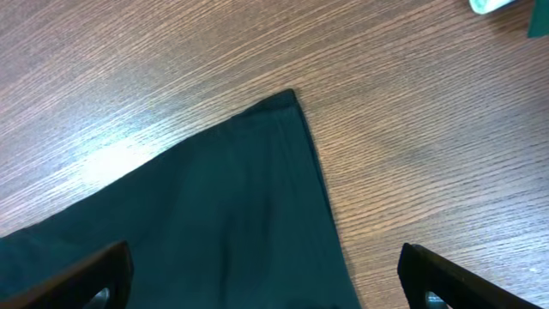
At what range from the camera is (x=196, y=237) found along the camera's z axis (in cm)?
24.1

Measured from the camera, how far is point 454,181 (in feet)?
0.639

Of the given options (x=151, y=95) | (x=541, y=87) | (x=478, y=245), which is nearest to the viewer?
(x=541, y=87)

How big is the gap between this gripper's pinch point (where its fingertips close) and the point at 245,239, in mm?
143

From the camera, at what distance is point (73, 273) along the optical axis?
68 mm

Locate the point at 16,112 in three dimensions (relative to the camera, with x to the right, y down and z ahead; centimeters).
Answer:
(-24.2, -4.0, 26.1)

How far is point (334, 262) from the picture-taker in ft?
0.721

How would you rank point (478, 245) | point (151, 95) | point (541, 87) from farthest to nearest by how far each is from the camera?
point (151, 95) > point (478, 245) > point (541, 87)

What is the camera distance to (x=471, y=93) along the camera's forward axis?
185 mm

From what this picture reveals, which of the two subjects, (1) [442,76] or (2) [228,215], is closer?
(1) [442,76]

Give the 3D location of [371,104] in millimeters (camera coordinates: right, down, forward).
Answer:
(72, -35, 198)

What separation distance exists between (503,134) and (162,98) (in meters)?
0.252

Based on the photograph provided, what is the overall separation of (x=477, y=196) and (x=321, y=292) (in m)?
0.137

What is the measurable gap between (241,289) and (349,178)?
133 millimetres

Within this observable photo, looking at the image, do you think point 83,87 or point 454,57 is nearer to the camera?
point 454,57

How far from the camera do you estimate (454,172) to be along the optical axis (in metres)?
0.194

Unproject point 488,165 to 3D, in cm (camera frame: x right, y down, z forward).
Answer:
(14.9, 0.8, 18.9)

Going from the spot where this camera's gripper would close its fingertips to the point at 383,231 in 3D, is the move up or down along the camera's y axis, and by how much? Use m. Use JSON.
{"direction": "down", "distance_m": 0.024}

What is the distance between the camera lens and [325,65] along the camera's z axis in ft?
0.659

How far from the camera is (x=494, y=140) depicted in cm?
18.6

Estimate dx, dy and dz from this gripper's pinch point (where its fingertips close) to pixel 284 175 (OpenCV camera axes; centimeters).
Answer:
(1.0, -1.8, 12.3)

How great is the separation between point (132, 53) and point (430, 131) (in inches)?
9.40

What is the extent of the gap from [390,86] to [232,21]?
126 mm

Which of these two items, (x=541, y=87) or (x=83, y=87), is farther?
(x=83, y=87)

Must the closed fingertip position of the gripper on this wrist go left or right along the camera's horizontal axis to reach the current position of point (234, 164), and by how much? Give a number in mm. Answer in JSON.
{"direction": "left", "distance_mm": 30}

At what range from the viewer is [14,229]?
28.3 centimetres

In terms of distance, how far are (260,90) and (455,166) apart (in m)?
0.150
